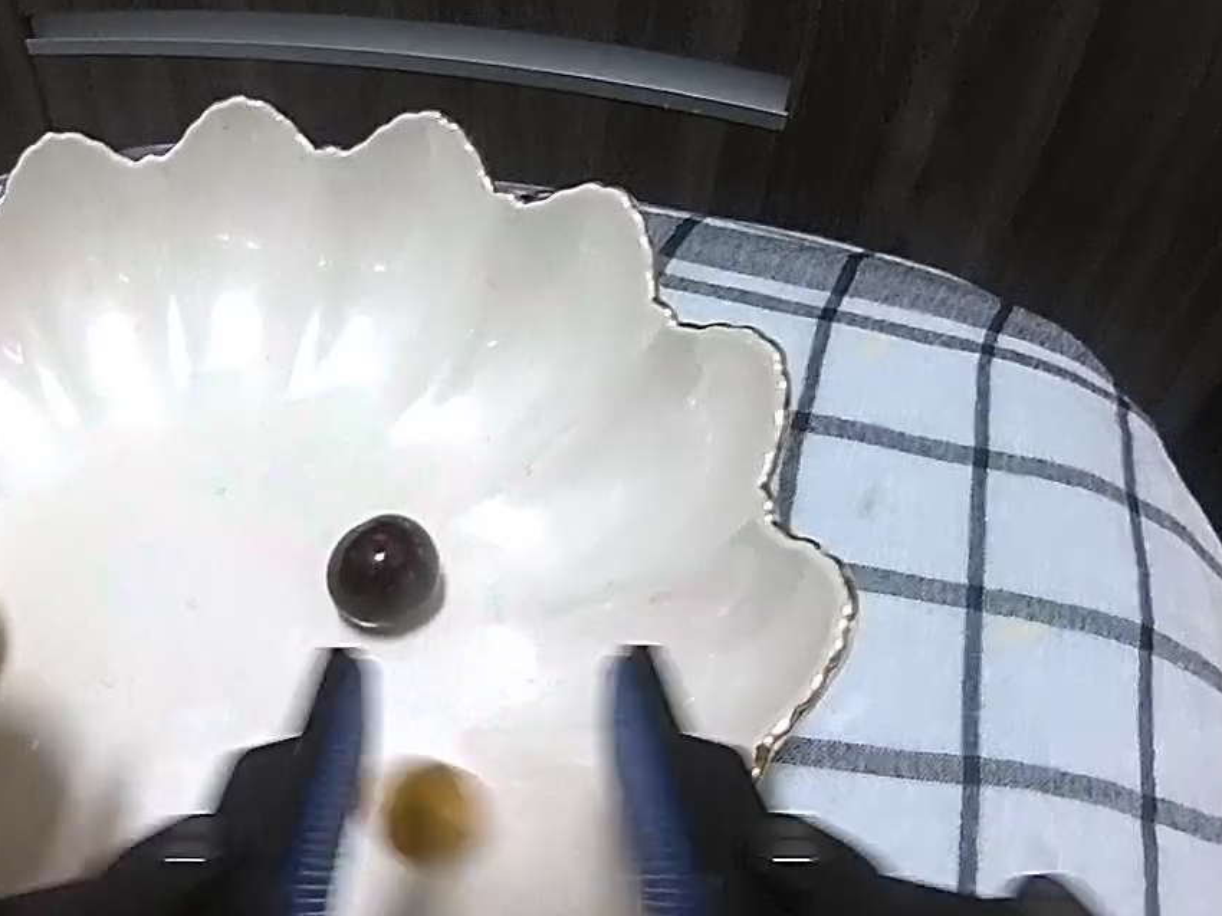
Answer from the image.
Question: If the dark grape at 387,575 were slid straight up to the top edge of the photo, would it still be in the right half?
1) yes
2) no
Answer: 2

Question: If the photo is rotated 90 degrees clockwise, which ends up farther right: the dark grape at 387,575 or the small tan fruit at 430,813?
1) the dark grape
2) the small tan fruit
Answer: 1

